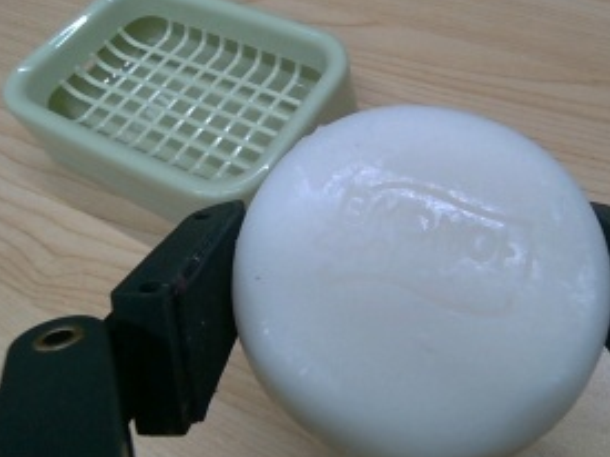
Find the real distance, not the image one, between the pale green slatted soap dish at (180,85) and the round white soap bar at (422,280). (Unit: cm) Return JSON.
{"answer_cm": 17.2}

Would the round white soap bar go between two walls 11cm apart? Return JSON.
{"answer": true}

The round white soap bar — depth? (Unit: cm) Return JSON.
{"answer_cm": 7.4}

